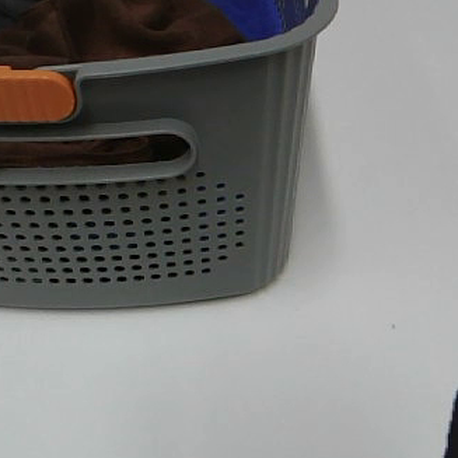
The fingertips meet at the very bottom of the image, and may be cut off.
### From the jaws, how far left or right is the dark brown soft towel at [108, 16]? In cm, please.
Maybe 5 cm to the left.

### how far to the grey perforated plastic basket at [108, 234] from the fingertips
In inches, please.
Estimated at 11 in.

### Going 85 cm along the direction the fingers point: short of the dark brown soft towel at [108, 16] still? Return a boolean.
False

